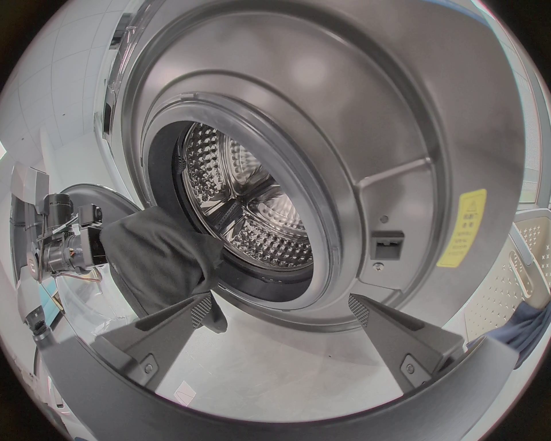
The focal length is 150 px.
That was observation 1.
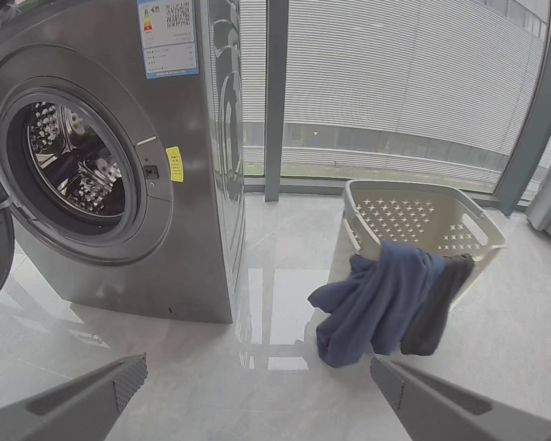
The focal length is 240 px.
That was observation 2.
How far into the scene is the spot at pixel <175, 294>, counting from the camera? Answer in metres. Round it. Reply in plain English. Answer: Roughly 0.53 m.
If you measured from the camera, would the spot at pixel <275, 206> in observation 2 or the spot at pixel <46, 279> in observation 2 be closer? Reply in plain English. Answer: The spot at pixel <46, 279> in observation 2, I think.
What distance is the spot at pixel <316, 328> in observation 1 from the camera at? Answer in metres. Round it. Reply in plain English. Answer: Looks like 0.21 m.
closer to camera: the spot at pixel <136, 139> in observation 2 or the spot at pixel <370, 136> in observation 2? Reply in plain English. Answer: The spot at pixel <136, 139> in observation 2 is the nearer one.
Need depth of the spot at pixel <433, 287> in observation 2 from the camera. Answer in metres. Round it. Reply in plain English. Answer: 0.42 m, roughly.
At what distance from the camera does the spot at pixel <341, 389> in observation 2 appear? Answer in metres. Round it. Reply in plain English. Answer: The spot at pixel <341, 389> in observation 2 sits about 0.51 m away.
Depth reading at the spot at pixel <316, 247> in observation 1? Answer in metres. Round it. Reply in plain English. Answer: The spot at pixel <316, 247> in observation 1 sits about 0.11 m away.
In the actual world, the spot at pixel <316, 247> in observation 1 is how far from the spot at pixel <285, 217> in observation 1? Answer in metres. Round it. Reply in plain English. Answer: 0.37 m or so.
